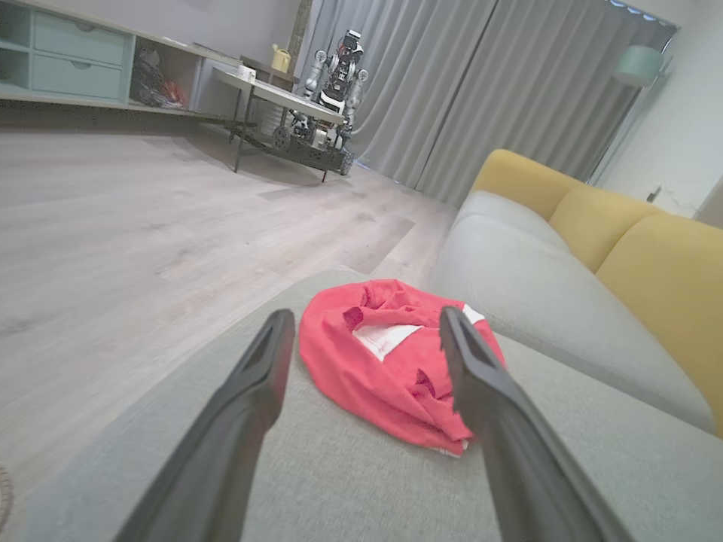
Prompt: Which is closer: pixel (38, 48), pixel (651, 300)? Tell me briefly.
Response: It's pixel (651, 300).

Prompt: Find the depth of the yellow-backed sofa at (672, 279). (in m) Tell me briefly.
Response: Around 1.07 metres.

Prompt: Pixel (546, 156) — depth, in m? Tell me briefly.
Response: The camera is 3.43 metres from pixel (546, 156).

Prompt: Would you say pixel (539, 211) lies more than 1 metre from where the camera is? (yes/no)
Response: Yes.

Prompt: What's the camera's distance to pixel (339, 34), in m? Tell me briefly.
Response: Pixel (339, 34) sits about 3.64 metres away.

